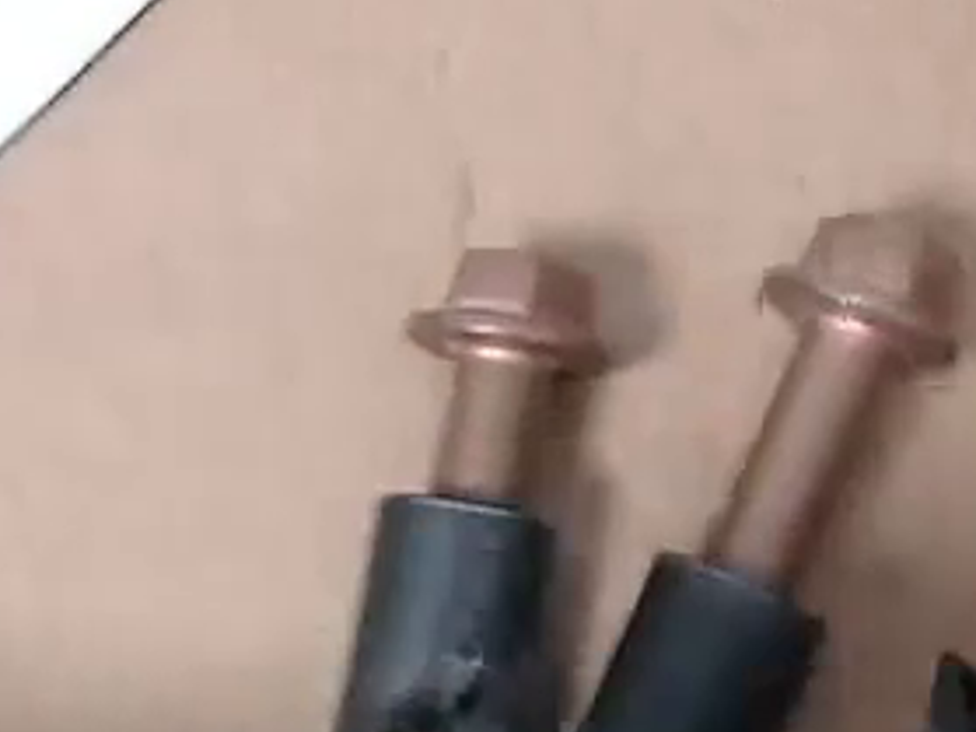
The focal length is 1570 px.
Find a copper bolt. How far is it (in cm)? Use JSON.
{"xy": [515, 327], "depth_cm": 15.2}
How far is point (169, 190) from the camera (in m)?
0.173
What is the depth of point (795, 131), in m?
0.174
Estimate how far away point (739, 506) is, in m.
0.156
